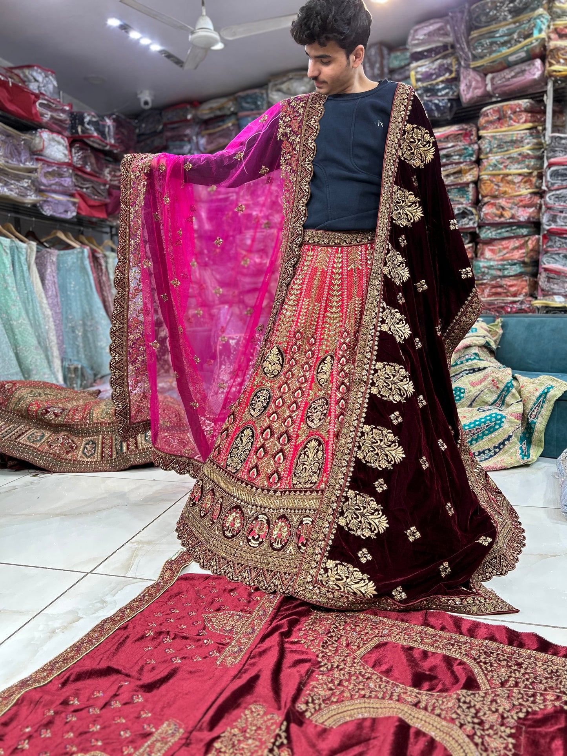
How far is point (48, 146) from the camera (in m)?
4.438
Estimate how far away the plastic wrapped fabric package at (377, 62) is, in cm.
452.0
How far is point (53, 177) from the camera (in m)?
4.496
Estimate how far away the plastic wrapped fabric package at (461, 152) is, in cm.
414.1
